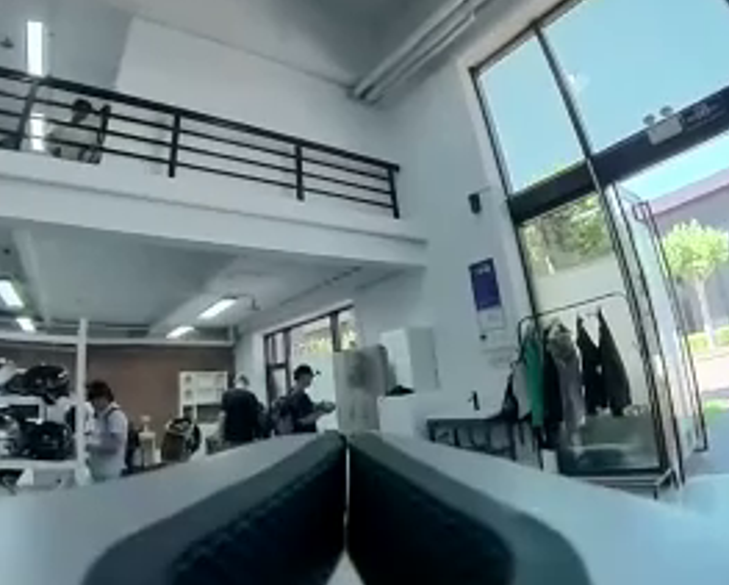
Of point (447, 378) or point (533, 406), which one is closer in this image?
point (533, 406)

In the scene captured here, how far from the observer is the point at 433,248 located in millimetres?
4633

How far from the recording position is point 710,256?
2.805 metres

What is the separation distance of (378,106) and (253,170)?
7.846ft

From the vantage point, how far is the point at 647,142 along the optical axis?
9.901ft

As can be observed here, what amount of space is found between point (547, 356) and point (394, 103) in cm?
377.7

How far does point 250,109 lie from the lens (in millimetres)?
4158

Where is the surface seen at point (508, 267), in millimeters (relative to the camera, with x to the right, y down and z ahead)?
(1372, -220, 3868)

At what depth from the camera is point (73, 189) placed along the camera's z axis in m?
2.647

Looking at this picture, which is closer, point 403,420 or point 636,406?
point 636,406

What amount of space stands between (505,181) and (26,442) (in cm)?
485.0

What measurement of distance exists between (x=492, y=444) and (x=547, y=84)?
3583 mm

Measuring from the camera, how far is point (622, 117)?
3208 millimetres

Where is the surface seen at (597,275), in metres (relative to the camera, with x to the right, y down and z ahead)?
(2.072, -0.108, 3.470)

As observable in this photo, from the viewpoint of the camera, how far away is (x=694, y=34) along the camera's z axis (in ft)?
8.539

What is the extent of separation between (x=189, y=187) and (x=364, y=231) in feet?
5.978

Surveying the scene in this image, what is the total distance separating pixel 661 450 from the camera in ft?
9.642

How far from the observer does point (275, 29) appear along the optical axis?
14.451ft

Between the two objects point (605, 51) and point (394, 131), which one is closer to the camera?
point (605, 51)

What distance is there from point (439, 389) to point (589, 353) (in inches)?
69.15

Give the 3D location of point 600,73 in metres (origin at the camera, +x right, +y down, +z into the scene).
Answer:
(2.274, -2.016, 3.338)
